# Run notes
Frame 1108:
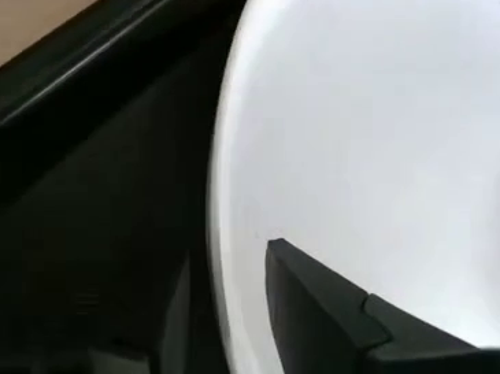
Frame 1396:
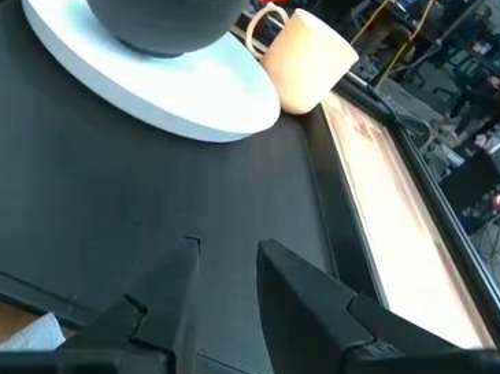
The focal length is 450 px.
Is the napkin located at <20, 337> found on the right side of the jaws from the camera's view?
no
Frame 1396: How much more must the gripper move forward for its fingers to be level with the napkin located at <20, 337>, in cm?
around 3.7 centimetres
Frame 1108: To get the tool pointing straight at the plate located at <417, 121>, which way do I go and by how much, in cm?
right 7.3 centimetres; up 2.0 centimetres
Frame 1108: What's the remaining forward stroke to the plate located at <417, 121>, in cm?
around 6.8 centimetres
